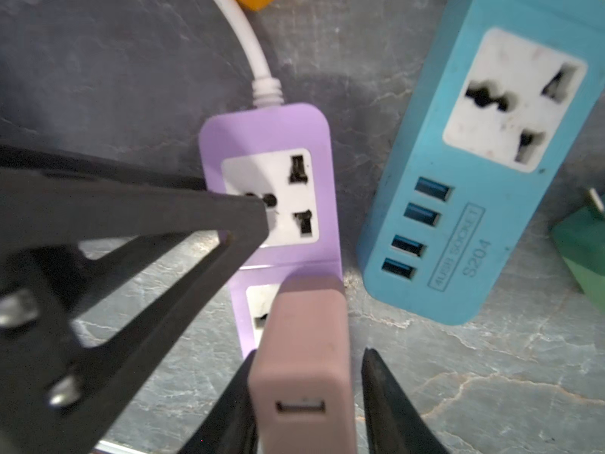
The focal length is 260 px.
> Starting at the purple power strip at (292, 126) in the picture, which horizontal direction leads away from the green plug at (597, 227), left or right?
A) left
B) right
A)
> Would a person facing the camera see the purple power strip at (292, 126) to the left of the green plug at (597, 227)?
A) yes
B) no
B)
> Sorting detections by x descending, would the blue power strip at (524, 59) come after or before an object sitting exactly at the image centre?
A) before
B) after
A)
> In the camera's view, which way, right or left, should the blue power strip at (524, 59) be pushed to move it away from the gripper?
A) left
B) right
B)
